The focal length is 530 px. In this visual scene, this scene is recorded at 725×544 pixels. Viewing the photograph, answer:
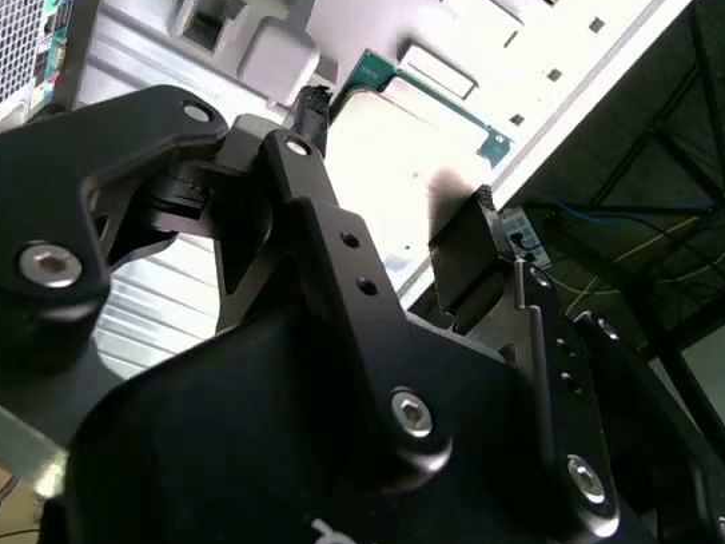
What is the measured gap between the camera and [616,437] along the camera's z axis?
0.376 feet

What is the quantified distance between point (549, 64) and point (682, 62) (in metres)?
1.026

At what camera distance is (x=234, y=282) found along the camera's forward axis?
0.107 metres

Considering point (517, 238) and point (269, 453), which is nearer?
point (269, 453)

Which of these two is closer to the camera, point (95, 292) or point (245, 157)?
point (95, 292)

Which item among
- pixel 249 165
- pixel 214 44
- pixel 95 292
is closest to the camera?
pixel 95 292

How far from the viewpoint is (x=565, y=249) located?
147.8 centimetres

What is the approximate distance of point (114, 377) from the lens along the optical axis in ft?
0.224

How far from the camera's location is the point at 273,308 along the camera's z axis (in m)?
0.085

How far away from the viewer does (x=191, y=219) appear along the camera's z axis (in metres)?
0.108

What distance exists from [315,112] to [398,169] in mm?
27

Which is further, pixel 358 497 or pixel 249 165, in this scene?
pixel 249 165

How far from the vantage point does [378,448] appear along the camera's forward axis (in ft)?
0.208

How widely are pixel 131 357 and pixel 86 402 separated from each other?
0.567m

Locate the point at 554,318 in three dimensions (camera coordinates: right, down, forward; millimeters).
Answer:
(40, 10, 111)

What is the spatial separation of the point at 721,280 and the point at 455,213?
1754 millimetres

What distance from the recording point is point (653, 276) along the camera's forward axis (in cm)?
156.5

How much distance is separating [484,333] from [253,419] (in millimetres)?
72

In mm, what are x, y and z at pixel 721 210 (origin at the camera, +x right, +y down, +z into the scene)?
(687, -118, 1016)

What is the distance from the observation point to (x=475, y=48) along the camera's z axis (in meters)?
0.354

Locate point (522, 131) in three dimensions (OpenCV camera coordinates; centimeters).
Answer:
(12.3, -10.8, 40.6)

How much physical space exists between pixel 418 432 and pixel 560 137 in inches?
15.33

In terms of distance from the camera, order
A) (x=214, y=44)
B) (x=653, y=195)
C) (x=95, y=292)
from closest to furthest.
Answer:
(x=95, y=292)
(x=214, y=44)
(x=653, y=195)
